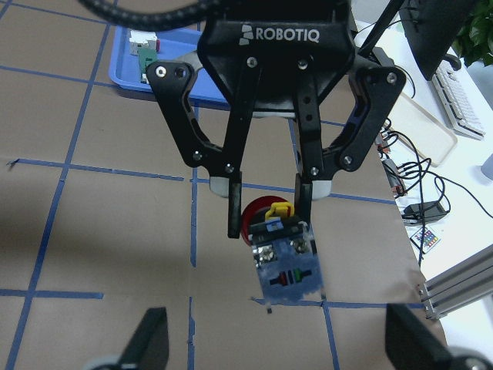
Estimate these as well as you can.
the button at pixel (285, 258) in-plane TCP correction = Right: 0.01 meters, then up: 0.02 meters.
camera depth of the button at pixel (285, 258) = 0.18 meters.
